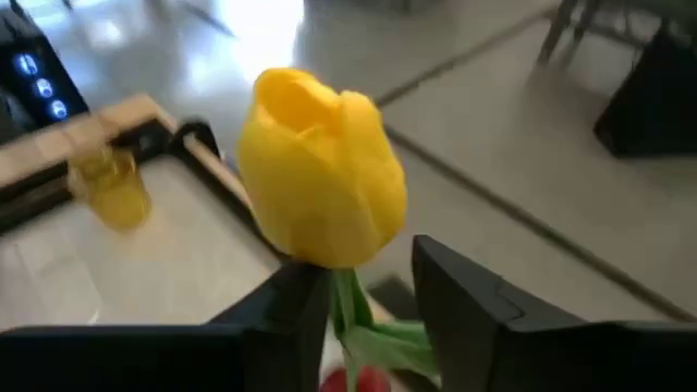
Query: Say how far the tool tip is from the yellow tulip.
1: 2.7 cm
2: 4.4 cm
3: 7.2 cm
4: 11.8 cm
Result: 2
